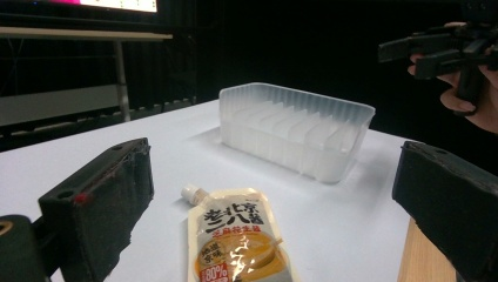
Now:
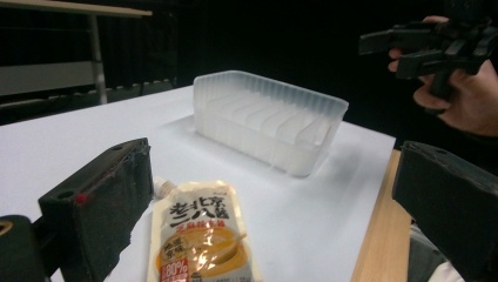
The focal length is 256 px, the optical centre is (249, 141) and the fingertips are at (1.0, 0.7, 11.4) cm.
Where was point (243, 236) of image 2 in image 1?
[279, 241]
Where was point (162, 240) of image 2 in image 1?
[199, 245]
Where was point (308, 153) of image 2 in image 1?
[336, 160]
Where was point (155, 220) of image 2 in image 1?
[191, 226]
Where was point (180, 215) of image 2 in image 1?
[214, 221]
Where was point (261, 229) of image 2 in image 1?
[296, 235]
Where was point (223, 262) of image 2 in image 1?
[262, 267]
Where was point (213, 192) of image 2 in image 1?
[245, 198]
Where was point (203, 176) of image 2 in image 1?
[233, 185]
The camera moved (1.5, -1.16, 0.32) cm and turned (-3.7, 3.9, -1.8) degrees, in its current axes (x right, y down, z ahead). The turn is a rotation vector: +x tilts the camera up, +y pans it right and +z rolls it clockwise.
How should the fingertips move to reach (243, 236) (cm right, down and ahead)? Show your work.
Same point in image 1: (279, 241)
Lens distortion: small
Without the rotation = (279, 241) rotated by (3.7, -3.9, 1.8) degrees = (258, 223)
Disparity in x = 258 − 243 = 15 px
Pixels from centre = 258 − 249 = 9 px
Depth = (focal length × move right − pixels from centre × move ahead) / disparity = (256 × 1.5 − 9 × 0.32) / 15 = (384 − 2.88) / 15 = 381.12 / 15 = 25.4 cm
Right of the camera = (x − centre x) × depth / focal length = (243 − 249) × 25.4 / 256 = -0.6 cm
Down from the camera = (y − centre y) × depth / focal length = (236 − 141) × 25.4 / 256 = 9.4 cm
Offset = (right, down, depth) − fingertips = (-0.6, 9.4, 25.4) − (1.0, 0.7, 11.4) = (-1.6, 8.7, 14.0) cm
If I closed now, would that point be between the fingertips? no
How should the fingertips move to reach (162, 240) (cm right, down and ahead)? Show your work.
Same point in image 1: (199, 245)
Lens distortion: small
Without the rotation = (199, 245) rotated by (3.7, -3.9, 1.8) degrees = (179, 226)
Disparity in x = 179 − 162 = 17 px
Pixels from centre = 179 − 249 = -70 px
Depth = (focal length × move right − pixels from centre × move ahead) / disparity = (256 × 1.5 − (-70) × 0.32) / 17 = (384 − (-22.4)) / 17 = 406.4 / 17 = 23.9 cm
Right of the camera = (x − centre x) × depth / focal length = (162 − 249) × 23.9 / 256 = -8.1 cm
Down from the camera = (y − centre y) × depth / focal length = (240 − 141) × 23.9 / 256 = 9.2 cm
Offset = (right, down, depth) − fingertips = (-8.1, 9.2, 23.9) − (1.0, 0.7, 11.4) = (-9.1, 8.5, 12.5) cm
If I closed now, would that point be between the fingertips? no
